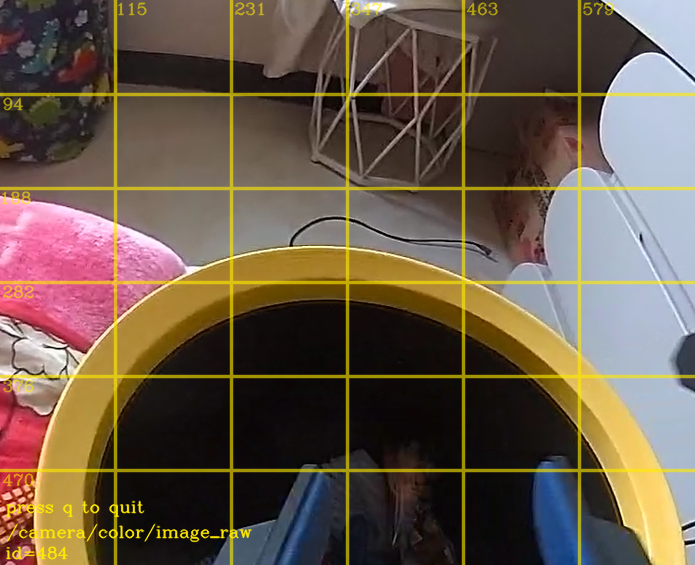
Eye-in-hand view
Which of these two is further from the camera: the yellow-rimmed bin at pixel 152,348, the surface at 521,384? The surface at 521,384
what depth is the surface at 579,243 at 29.4 inches
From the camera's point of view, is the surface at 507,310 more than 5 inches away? Yes
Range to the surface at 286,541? 3.7 inches
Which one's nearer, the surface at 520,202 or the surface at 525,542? The surface at 525,542
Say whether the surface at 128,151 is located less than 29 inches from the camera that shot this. No
